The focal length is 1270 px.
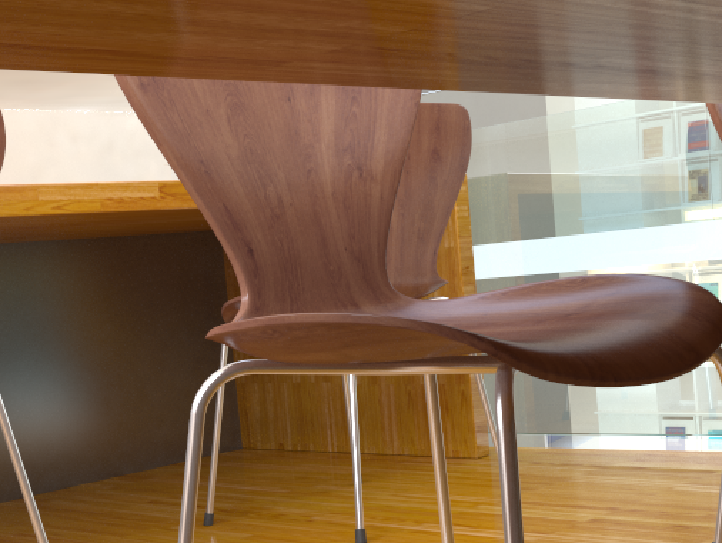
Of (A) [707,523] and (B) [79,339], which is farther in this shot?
(B) [79,339]

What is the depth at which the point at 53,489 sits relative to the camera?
2.75m

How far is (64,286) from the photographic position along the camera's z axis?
2.81 metres

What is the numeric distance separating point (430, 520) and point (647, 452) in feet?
2.31

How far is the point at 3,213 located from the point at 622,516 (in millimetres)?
1071

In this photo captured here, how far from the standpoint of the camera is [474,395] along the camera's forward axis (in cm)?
272

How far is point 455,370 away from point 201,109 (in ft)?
0.97

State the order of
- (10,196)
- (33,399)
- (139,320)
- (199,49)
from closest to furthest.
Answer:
(199,49) < (10,196) < (33,399) < (139,320)

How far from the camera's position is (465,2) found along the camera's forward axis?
2.15 ft

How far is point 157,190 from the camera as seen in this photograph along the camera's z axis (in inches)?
82.7

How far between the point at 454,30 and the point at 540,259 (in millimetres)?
2052

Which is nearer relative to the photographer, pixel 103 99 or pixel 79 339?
pixel 79 339

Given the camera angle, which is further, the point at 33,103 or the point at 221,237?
the point at 33,103

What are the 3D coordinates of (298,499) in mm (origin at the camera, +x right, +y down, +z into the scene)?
(-118, 436, 2403)

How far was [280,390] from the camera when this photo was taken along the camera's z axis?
3089 millimetres

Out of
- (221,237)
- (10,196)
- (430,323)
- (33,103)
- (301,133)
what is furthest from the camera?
(33,103)

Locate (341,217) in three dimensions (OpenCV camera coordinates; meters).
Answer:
(-0.02, -0.05, 1.14)

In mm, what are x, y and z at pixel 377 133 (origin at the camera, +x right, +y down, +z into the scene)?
(14, -127, 1203)

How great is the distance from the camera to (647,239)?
2615 millimetres

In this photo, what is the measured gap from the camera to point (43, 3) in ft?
1.79

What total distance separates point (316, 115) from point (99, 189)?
0.93m

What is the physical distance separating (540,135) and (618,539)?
1100 millimetres

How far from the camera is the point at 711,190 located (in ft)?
8.32
